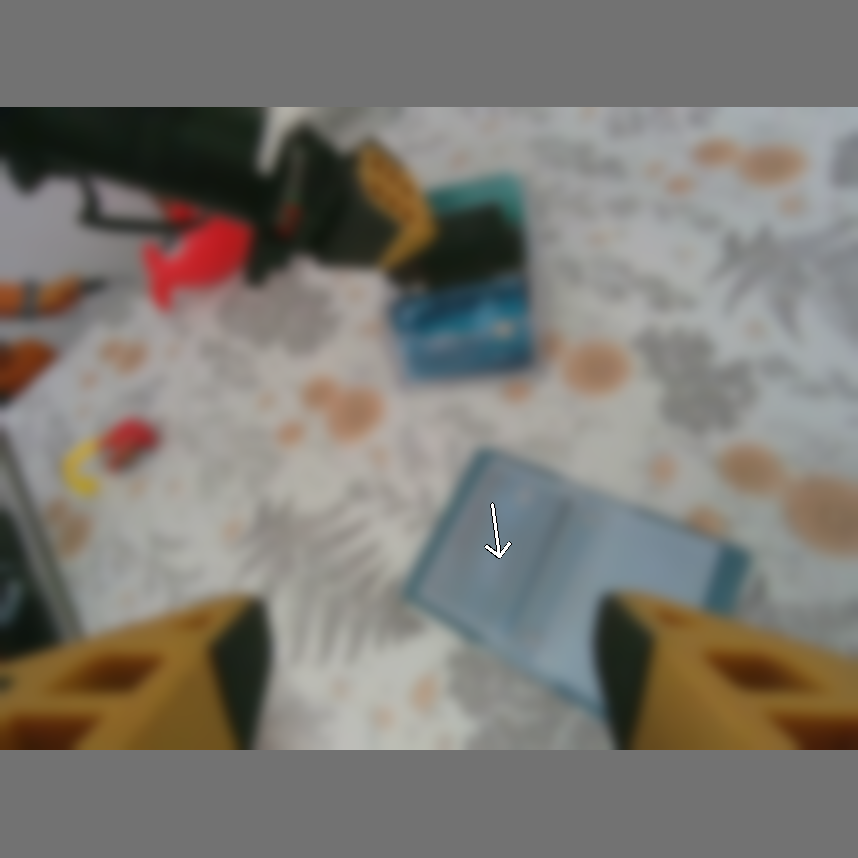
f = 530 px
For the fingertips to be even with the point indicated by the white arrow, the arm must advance 16.6 centimetres.
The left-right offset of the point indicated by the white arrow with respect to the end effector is 3.8 centimetres right.
